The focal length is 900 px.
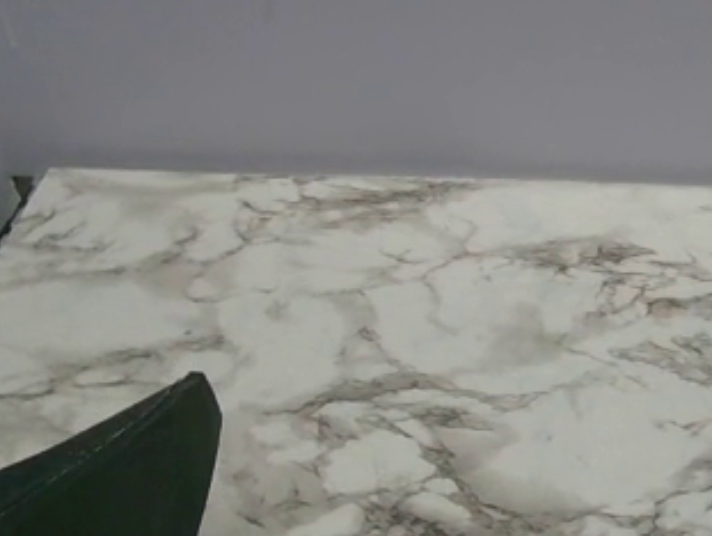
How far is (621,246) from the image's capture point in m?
0.596

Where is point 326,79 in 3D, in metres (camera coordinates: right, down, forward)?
(-0.019, -0.130, 0.633)

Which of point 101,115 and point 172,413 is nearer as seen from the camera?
point 172,413

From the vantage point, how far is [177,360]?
1.809ft

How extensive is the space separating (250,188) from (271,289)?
109 millimetres

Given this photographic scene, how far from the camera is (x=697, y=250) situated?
0.587 metres

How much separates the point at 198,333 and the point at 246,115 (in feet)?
0.578

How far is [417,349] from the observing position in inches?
21.31

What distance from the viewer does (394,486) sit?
0.472 metres

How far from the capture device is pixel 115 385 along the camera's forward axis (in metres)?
0.540

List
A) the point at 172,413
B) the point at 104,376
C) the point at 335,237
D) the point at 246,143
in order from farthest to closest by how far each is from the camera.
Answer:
the point at 246,143
the point at 335,237
the point at 104,376
the point at 172,413

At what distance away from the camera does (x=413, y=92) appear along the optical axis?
63.0 cm

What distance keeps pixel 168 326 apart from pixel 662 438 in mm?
304

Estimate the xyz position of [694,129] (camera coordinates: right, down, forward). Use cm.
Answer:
(24.1, -10.0, 61.4)

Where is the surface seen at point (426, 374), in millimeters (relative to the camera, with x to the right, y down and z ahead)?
(42, 63, 527)

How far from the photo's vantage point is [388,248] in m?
0.612

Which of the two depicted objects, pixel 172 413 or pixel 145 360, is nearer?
pixel 172 413

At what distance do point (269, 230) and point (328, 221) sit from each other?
0.134ft

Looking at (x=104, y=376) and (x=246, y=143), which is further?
(x=246, y=143)

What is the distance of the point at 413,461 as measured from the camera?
18.97 inches

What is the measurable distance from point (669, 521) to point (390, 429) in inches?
6.24

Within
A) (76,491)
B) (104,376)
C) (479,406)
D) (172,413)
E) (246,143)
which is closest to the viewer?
(76,491)

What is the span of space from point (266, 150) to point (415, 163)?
0.109 m
